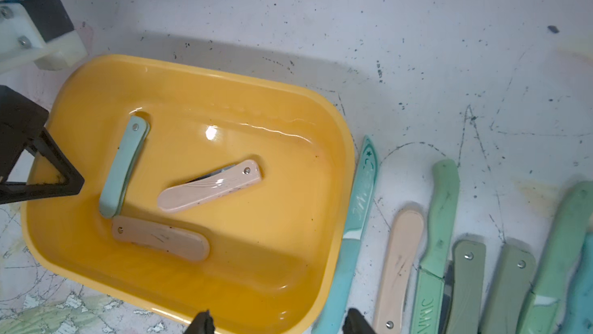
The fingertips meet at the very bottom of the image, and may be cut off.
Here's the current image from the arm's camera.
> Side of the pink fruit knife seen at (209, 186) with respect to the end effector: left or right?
I'd say left.
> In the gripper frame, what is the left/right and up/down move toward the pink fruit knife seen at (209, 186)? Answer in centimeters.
To line the gripper up with the pink fruit knife seen at (209, 186) in its own frame, it should move 6.1 centimeters left and 3.4 centimeters down.
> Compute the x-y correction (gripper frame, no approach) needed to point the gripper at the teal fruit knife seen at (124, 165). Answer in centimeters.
Aligning the claw with the teal fruit knife seen at (124, 165) in gripper coordinates takes 14.9 centimeters left and 2.5 centimeters down.
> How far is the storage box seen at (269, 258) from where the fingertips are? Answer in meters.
The fingertips are 0.151 meters from the storage box seen at (269, 258).
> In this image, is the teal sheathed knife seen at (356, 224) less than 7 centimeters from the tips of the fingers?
No
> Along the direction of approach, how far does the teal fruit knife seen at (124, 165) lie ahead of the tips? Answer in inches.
Approximately 7.0 inches.
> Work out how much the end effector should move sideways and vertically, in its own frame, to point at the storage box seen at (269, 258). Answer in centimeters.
The in-plane displacement from the gripper axis to the storage box seen at (269, 258) amounts to 0.6 centimeters left and 8.5 centimeters down.
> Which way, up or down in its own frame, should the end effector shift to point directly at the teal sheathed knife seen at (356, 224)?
For pointing at the teal sheathed knife seen at (356, 224), the required vertical shift in gripper coordinates is down.
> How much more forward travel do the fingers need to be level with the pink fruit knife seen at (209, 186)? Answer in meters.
About 0.156 meters along the axis.
